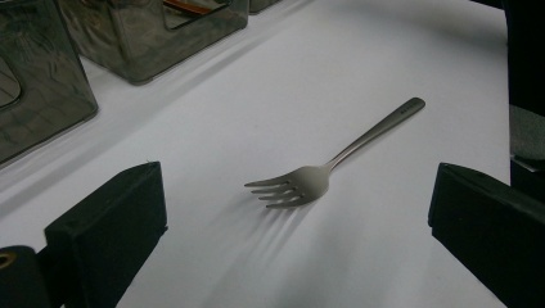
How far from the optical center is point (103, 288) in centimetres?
6.1

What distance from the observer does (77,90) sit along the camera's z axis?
0.556 ft

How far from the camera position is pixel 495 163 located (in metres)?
0.207

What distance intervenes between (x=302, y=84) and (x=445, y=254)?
165mm

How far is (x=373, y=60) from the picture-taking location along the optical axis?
0.288m

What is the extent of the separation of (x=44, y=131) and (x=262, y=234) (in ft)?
0.471

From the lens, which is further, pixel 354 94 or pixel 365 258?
pixel 354 94

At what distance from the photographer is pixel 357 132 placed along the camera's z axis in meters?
0.211

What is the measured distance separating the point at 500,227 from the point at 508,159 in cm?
19.9

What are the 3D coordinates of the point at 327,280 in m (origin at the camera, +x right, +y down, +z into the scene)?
(0.027, 0.062, 0.137)

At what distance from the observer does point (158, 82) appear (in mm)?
222

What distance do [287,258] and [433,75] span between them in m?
0.250

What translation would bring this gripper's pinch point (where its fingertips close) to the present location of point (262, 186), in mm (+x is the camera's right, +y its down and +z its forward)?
(-15, 12, 54)

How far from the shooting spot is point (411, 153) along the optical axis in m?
0.204

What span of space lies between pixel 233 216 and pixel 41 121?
0.409 ft

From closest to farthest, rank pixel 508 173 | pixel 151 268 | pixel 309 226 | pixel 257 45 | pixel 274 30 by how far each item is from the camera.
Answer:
pixel 151 268
pixel 309 226
pixel 508 173
pixel 257 45
pixel 274 30

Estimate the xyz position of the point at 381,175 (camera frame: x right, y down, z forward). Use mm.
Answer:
(73, 14, 186)

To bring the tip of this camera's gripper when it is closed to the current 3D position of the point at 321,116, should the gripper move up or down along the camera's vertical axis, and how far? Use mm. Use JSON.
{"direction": "up", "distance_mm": 38}

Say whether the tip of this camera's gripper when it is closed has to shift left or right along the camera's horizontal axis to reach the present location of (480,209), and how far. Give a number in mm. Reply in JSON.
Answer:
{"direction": "right", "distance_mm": 39}

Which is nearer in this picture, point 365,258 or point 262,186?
point 365,258

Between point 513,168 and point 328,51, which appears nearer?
point 513,168

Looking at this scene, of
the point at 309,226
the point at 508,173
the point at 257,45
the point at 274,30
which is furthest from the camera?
the point at 274,30

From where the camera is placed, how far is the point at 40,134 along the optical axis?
0.537ft

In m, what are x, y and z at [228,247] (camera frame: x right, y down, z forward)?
(-0.023, 0.047, 0.142)

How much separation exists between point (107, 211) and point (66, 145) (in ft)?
0.475

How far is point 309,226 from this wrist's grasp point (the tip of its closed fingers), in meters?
0.054

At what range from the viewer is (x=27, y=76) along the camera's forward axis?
0.144m
